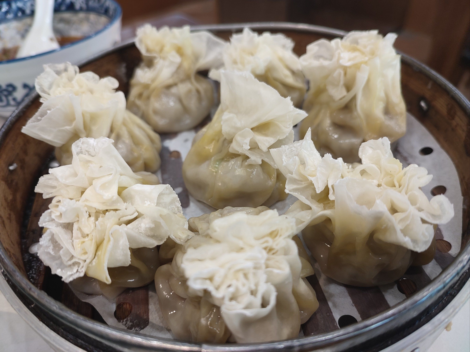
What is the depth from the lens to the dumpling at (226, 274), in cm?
11.9
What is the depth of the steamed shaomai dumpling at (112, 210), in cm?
13.1
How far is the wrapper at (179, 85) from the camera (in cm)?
21.4
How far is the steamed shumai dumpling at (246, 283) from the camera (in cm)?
11.9
